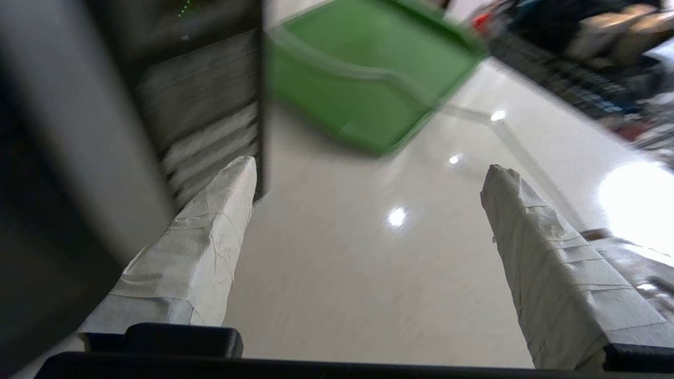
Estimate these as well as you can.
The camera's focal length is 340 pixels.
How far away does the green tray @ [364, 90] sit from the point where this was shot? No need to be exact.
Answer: The green tray @ [364, 90] lies at roughly 0.51m from the camera.
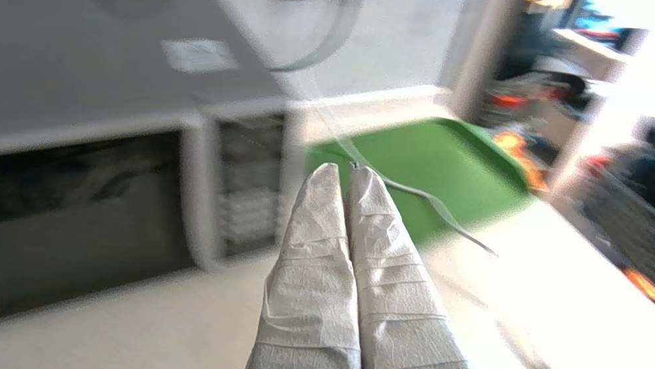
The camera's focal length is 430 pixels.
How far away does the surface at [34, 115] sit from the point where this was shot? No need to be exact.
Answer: The surface at [34, 115] lies at roughly 0.35m from the camera.
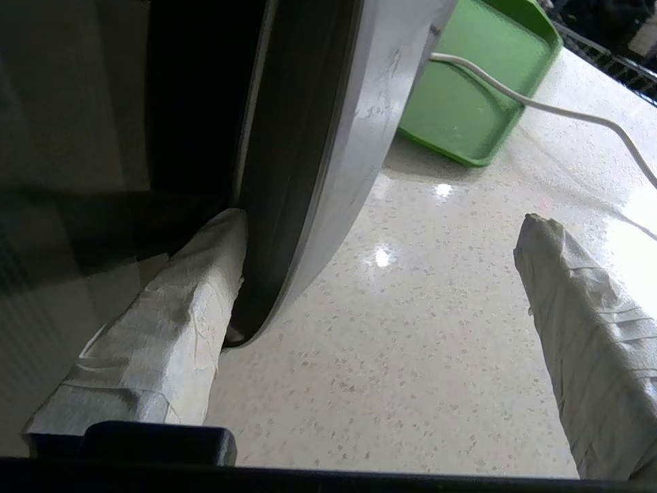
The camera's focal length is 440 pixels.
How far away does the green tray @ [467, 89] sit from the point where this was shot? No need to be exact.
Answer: The green tray @ [467, 89] lies at roughly 0.46m from the camera.
